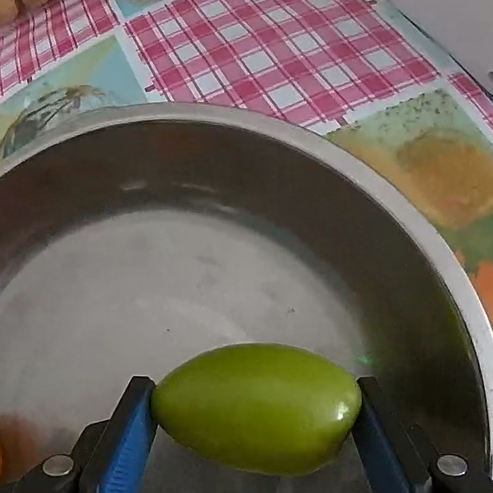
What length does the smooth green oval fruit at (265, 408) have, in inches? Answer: 2.0 in.
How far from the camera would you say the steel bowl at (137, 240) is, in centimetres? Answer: 15.1 cm.
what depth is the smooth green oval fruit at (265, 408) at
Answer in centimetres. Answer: 9.4 cm.
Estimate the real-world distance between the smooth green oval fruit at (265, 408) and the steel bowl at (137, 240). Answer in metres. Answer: 0.086 m.
